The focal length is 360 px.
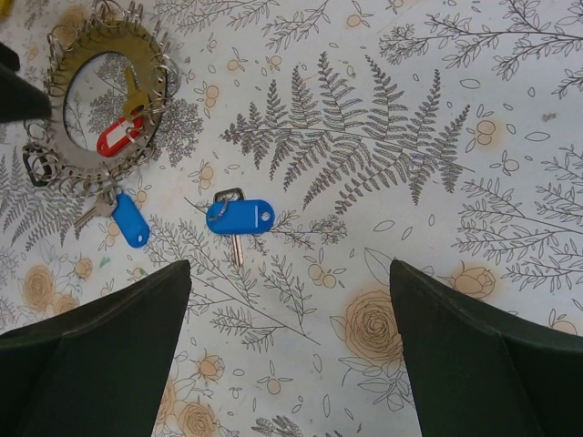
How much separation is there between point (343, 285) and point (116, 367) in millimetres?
146

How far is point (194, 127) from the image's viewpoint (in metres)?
0.263

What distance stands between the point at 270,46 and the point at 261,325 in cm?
18.8

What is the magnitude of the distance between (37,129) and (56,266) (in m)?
0.130

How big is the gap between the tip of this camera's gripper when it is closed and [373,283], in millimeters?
77

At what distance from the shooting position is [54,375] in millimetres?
65

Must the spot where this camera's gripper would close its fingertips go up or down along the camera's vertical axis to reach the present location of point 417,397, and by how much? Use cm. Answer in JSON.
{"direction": "down", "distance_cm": 3.8}

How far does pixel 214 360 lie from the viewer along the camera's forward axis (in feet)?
0.787

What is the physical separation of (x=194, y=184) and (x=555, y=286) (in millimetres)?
225

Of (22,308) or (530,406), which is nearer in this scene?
(530,406)

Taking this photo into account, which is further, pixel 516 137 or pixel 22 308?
pixel 22 308

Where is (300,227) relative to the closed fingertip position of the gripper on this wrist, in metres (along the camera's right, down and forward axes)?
(0.007, -0.016, 0.077)

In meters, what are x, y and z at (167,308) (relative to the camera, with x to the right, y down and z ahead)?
(-0.043, 0.029, 0.122)

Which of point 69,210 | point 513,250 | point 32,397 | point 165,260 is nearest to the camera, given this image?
point 32,397

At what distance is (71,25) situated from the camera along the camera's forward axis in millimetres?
324

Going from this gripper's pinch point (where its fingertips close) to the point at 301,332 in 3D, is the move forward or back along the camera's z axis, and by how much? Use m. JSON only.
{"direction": "forward", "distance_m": 0.070}

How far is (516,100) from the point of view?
18.8 cm

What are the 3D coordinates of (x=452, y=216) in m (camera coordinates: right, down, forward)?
(0.088, -0.003, 0.195)

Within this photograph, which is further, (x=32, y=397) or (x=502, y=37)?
(x=502, y=37)

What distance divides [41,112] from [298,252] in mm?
158

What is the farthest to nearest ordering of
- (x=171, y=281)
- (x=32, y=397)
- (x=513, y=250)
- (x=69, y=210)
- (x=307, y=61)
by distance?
(x=69, y=210) → (x=307, y=61) → (x=513, y=250) → (x=171, y=281) → (x=32, y=397)

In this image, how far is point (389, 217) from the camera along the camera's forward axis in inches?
8.14

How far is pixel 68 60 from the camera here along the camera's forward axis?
1.039ft

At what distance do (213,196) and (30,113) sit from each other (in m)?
0.112

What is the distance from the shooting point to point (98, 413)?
0.262 ft

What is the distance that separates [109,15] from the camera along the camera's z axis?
1.005 feet

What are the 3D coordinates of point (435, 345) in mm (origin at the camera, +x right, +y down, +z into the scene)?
(41, 35, 101)
